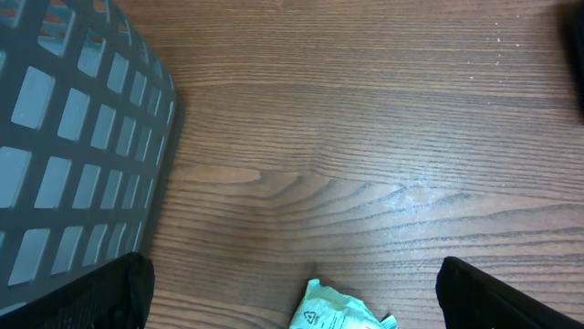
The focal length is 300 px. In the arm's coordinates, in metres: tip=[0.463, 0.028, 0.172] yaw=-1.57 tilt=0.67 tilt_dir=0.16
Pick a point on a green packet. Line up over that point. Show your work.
Green packet: pixel (329, 310)
Spot straight below the gripper: (314, 241)
Gap right in the picture: about 0.013 m
Gap up in the picture: about -0.051 m
Picture right, in the arm's axes = (cos(yaw), sin(yaw)) = (cos(-1.57), sin(-1.57)) = (0.001, -1.000)
Picture up, in the arm's axes = (-sin(yaw), cos(yaw)) = (1.000, 0.001)
Move = gap right * picture right + gap up * picture up = 0.013 * (0.001, -1.000) + (-0.051) * (1.000, 0.001) = (-0.051, -0.013) m
Goal = tip + move = (0.463, 0.028) + (-0.051, -0.013) = (0.412, 0.015) m
Length of the move = sqrt((-0.051)^2 + (-0.013)^2) = 0.053 m
Lined up before the move (within 0.02 m)? 0.053 >= 0.02, so no
